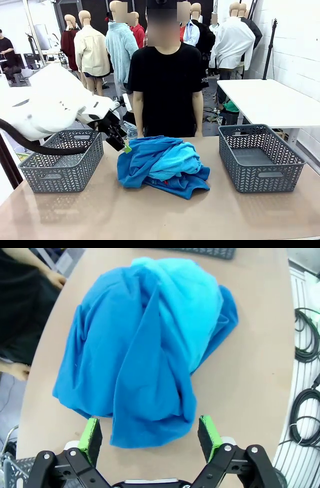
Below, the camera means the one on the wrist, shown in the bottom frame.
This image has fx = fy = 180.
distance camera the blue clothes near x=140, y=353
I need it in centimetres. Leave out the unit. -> 20.9
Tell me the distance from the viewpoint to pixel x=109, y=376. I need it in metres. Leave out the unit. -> 0.218
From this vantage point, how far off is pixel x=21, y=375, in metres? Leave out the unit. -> 0.546
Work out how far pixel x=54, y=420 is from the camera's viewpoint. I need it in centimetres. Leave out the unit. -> 34.9
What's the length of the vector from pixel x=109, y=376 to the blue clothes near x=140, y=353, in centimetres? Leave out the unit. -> 4.9
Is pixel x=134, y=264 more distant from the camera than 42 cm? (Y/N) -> N
